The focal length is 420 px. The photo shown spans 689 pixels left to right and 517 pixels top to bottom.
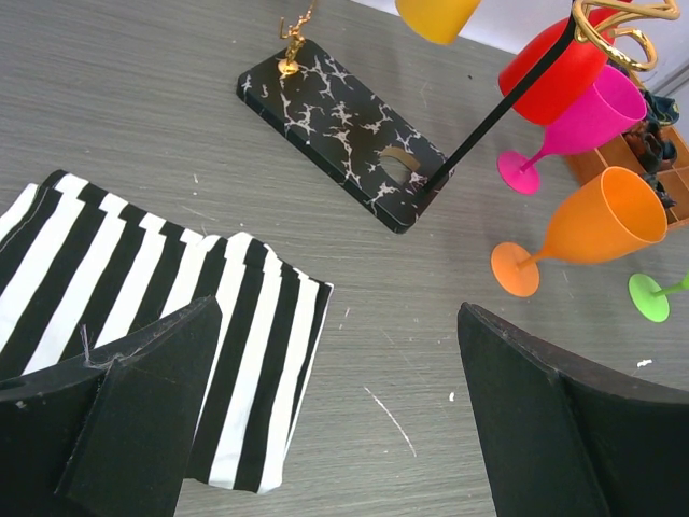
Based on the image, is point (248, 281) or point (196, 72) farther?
point (196, 72)

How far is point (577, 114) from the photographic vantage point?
483mm

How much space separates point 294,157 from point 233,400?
10.64 inches

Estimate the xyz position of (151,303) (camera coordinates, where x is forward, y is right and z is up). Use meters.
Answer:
(0.355, -0.164, -0.036)

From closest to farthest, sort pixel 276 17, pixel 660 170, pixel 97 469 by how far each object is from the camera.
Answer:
pixel 97 469 → pixel 276 17 → pixel 660 170

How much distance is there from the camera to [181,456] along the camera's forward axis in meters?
0.115

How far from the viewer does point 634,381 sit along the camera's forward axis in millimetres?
81

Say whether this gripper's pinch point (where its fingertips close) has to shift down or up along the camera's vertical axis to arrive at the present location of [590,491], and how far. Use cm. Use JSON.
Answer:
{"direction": "down", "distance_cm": 2.3}

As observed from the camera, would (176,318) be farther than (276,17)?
No

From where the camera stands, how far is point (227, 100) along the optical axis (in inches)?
18.87

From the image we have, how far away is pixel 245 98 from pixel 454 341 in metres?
0.359

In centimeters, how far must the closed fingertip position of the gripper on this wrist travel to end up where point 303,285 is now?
25.3

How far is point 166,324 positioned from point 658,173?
0.801 meters

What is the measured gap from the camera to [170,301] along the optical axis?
36.1 centimetres

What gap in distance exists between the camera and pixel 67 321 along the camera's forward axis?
0.328 metres

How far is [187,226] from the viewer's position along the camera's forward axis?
40.2 cm

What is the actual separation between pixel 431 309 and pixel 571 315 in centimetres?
20.9

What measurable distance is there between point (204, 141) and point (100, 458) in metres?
0.418

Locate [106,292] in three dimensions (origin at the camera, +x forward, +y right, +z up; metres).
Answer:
(0.346, -0.197, -0.026)

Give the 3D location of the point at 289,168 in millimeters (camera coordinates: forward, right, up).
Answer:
(472, -62, 103)

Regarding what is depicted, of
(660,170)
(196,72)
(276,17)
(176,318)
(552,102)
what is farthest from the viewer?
(660,170)

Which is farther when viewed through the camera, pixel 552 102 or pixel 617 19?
pixel 552 102

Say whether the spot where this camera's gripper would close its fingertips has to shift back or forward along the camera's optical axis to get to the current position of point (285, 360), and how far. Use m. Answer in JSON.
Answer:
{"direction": "forward", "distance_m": 0.222}

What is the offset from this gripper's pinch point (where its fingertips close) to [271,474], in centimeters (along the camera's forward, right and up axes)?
(16.8, -5.3, -14.5)

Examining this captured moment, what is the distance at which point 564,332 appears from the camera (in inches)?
20.46

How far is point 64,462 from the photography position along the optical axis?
67 mm

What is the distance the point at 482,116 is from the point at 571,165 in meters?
0.166
